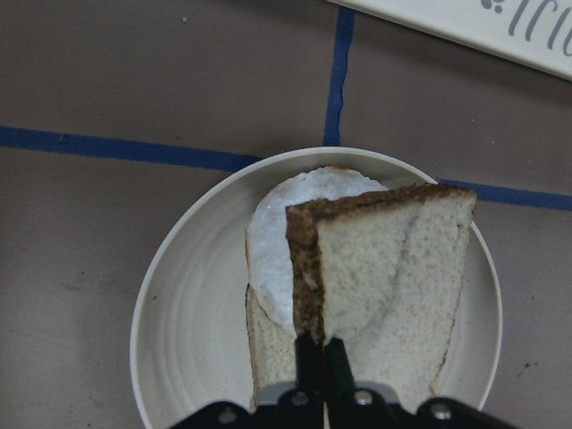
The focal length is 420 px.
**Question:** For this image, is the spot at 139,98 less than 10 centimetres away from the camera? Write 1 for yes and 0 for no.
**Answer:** 0

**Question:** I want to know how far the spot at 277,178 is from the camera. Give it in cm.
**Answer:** 20.8 centimetres.

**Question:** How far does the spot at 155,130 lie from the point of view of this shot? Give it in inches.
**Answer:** Around 8.5 inches.

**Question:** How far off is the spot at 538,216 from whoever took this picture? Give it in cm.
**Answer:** It's 26.6 centimetres away.

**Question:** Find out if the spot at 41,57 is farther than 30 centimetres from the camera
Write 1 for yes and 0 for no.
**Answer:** 0

